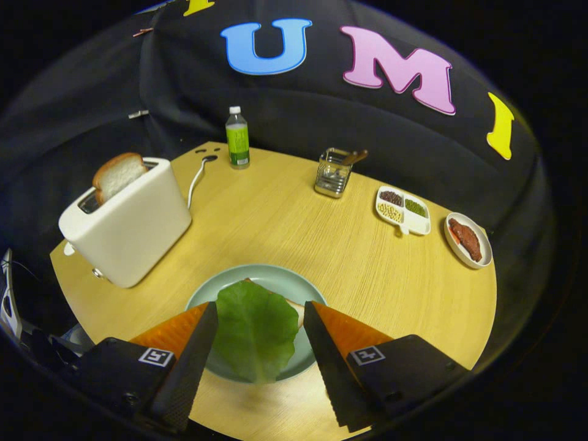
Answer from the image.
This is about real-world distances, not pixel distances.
Pixel (351, 105) lies at a distance from pixel (374, 261) of about fifty centimetres.
From the viewpoint of this photo, pixel (286, 79) is forty-nine centimetres away.
Between pixel (373, 150) and pixel (351, 105), the one more in the foreground is pixel (351, 105).
With pixel (168, 182) set to zero depth, pixel (374, 261) sits at eight centimetres.
The z-distance from the camera to pixel (162, 187) is twenty-six centimetres.
Between pixel (162, 187) and pixel (373, 150), the distance is fifty-nine centimetres.
